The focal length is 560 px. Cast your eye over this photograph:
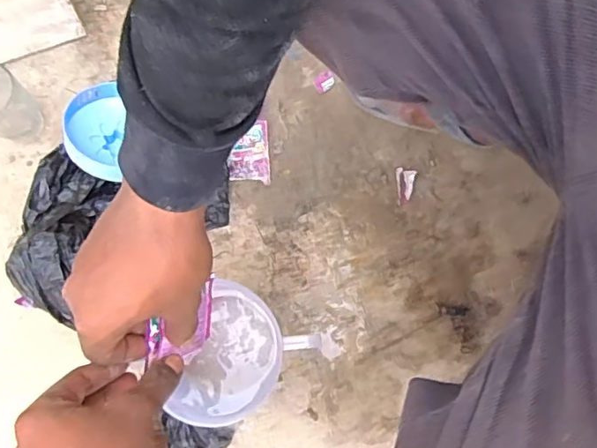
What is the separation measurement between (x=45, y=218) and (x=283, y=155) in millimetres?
269

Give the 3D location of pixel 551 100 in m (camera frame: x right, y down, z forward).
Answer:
(0.158, -0.077, 0.355)

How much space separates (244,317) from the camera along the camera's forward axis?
20.54 inches

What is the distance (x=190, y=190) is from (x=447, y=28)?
0.571 ft

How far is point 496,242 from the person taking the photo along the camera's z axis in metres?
0.64

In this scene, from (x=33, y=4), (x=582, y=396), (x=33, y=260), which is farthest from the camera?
(x=33, y=4)

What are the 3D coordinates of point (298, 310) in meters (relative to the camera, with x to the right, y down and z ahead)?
(0.000, 0.095, 0.619)

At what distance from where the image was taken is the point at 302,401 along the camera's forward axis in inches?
23.79

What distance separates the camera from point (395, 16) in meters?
0.32

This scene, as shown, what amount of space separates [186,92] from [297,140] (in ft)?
1.27

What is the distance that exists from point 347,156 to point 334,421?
0.29 m

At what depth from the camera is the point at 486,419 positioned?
333 mm

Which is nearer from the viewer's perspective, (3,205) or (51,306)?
(51,306)

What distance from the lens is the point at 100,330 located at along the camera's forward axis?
1.092ft

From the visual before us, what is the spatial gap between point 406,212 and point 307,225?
114 millimetres

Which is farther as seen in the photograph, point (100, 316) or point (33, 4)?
point (33, 4)

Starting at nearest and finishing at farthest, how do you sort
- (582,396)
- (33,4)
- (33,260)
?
1. (582,396)
2. (33,260)
3. (33,4)

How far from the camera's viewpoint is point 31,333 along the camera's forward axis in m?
0.60

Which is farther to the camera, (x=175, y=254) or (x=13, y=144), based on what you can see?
(x=13, y=144)

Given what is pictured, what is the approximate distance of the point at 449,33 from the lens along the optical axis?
0.33 meters

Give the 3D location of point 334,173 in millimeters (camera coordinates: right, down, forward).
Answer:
(42, -59, 649)

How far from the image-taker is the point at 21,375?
1.965ft

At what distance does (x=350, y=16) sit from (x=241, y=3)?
0.10 meters
